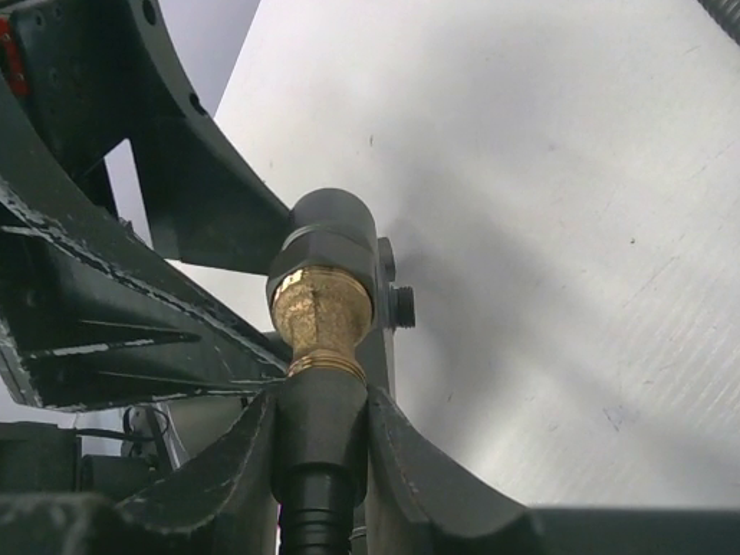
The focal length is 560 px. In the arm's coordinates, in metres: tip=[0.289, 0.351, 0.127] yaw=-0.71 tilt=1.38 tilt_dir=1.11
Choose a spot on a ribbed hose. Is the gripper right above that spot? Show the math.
Ribbed hose: pixel (318, 501)
Going straight down, the gripper lands at: (563, 443)
Offset right in the picture ≈ 0.029 m (measured parallel to the ground, though from here the point appears left of the landing spot)
Offset up in the picture ≈ -0.029 m
Picture right, in the arm's axes = (cos(yaw), sin(yaw)) = (cos(-0.71), sin(-0.71)) = (0.758, -0.652)
Picture up, in the arm's axes = (-sin(yaw), cos(yaw)) = (0.652, 0.758)
Move = offset right × picture right + offset up × picture up = 0.029 × (0.758, -0.652) + (-0.029) × (0.652, 0.758) = (0.003, -0.041) m
Target = tip + move = (0.289, 0.351) + (0.003, -0.041) = (0.292, 0.310) m
Length of the move = √(0.003² + (-0.041)²) = 0.041 m
Lined up (within 0.02 m)? 0.041 ≥ 0.02, so no
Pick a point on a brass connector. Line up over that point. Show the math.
Brass connector: pixel (321, 306)
Going straight down, the gripper lands at: (563, 443)
Offset right in the picture ≈ 0.015 m (measured parallel to the ground, though from here the point appears left of the landing spot)
Offset up in the picture ≈ 0.018 m
Picture right, in the arm's axes = (cos(yaw), sin(yaw)) = (cos(-0.71), sin(-0.71)) = (0.758, -0.652)
Picture up, in the arm's axes = (-sin(yaw), cos(yaw)) = (0.652, 0.758)
Move = offset right × picture right + offset up × picture up = 0.015 × (0.758, -0.652) + 0.018 × (0.652, 0.758) = (0.023, 0.004) m
Target = tip + move = (0.289, 0.351) + (0.023, 0.004) = (0.312, 0.355) m
Length of the move = √(0.023² + 0.004²) = 0.023 m
Lined up to begin with (within 0.02 m)? 0.023 ≥ 0.02, so no
